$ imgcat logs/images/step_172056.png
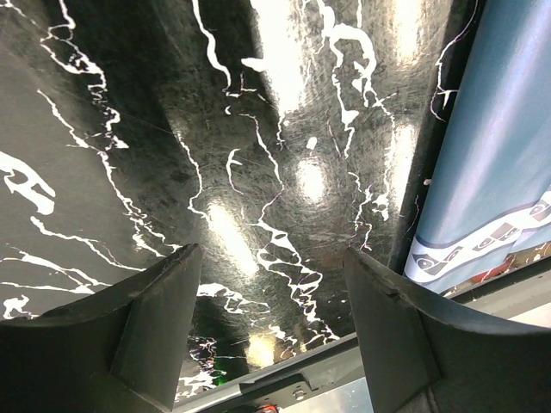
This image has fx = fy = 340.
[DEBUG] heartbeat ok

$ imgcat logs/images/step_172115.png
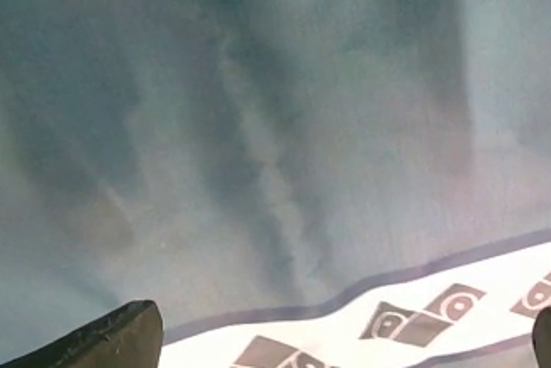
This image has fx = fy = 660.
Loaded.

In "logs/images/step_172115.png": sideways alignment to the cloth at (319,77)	left: 6 mm
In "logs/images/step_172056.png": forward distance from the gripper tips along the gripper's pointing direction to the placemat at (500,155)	58 mm
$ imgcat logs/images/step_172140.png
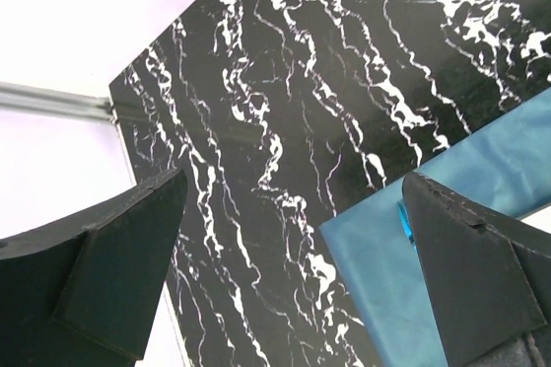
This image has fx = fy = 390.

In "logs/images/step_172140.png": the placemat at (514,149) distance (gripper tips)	264 mm
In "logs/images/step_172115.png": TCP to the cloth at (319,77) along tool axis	36 mm
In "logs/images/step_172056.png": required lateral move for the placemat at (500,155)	right
